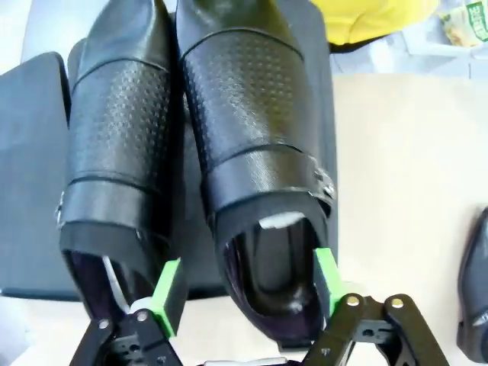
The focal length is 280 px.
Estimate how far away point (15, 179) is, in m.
0.209
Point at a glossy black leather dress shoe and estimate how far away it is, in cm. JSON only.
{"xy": [267, 190], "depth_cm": 12.9}
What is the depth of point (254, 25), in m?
0.148
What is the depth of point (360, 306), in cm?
9.0
